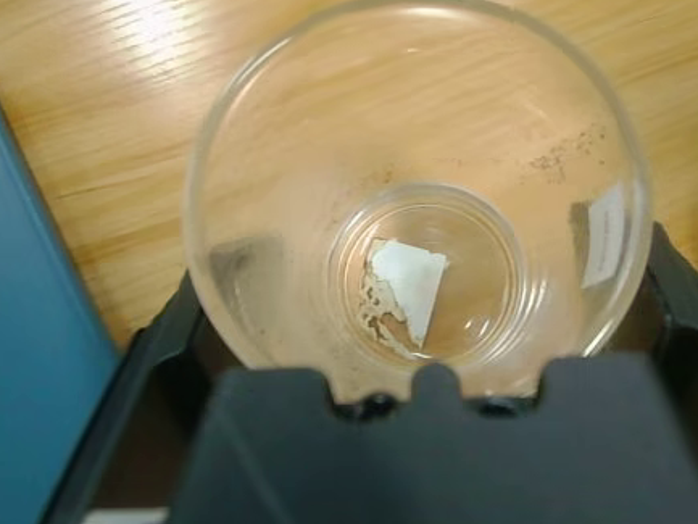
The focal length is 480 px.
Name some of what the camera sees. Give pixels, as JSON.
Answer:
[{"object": "glass cup", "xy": [421, 187]}]

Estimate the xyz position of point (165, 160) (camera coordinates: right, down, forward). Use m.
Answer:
(-0.062, -0.035, 0.177)

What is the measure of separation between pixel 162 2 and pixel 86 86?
42mm

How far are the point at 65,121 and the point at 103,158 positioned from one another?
2.2 centimetres

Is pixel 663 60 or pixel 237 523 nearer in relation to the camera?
pixel 237 523

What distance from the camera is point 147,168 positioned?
0.18 meters

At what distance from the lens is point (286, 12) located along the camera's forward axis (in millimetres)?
184

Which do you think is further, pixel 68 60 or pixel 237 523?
pixel 68 60

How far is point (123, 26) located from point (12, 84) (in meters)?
0.04

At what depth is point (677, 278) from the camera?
0.08 metres

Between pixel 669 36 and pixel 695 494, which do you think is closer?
pixel 695 494

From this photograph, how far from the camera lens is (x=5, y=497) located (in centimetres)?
15.6

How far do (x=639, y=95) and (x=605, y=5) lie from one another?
0.04 meters

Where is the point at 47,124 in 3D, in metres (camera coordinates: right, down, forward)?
(-0.105, -0.048, 0.187)

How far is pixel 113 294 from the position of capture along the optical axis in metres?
0.17

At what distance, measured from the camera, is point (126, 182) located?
0.18 metres

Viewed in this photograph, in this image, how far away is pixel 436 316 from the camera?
0.14 meters

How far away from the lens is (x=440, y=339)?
0.450ft
